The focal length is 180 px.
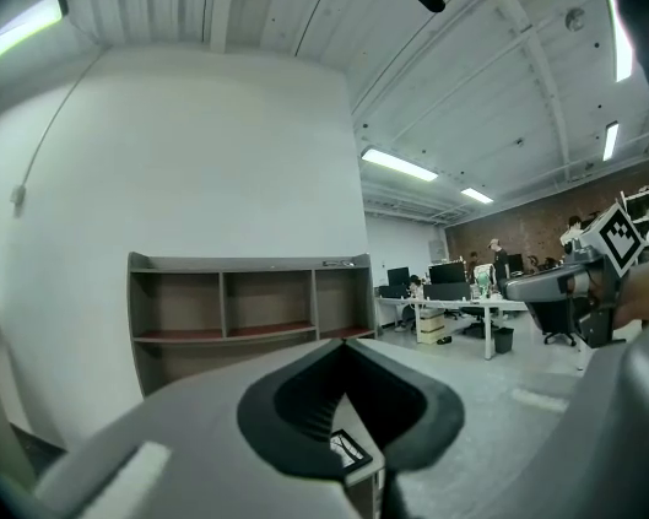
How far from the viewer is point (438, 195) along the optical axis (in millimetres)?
3387

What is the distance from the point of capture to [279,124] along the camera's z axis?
2.659ft

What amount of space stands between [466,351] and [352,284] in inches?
92.55

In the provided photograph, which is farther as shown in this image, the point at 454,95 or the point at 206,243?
the point at 454,95

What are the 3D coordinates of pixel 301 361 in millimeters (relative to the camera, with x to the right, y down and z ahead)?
(-12, 51, 86)

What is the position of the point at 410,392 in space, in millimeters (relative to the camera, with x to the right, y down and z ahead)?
(30, 48, 55)

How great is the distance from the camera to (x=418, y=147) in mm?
2010

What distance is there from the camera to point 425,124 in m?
1.604

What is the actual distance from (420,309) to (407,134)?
2571mm

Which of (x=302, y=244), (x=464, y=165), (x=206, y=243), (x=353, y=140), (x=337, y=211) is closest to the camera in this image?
(x=206, y=243)

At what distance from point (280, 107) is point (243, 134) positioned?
296 mm

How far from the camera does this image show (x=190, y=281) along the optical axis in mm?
604

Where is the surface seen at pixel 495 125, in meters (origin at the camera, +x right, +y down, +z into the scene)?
(2.046, -1.611, 1.369)

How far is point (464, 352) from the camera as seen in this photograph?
1.923 m

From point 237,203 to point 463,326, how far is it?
12.893ft

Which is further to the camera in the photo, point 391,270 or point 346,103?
point 391,270

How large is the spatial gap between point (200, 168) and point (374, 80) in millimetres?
1586

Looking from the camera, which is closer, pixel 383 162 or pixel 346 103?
pixel 346 103

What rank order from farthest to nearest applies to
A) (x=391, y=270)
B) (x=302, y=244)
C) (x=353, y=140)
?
1. (x=391, y=270)
2. (x=353, y=140)
3. (x=302, y=244)

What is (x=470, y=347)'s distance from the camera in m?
1.994

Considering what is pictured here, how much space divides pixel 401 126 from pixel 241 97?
1.752 m

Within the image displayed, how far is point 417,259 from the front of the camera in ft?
13.481

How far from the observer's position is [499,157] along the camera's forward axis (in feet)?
6.268
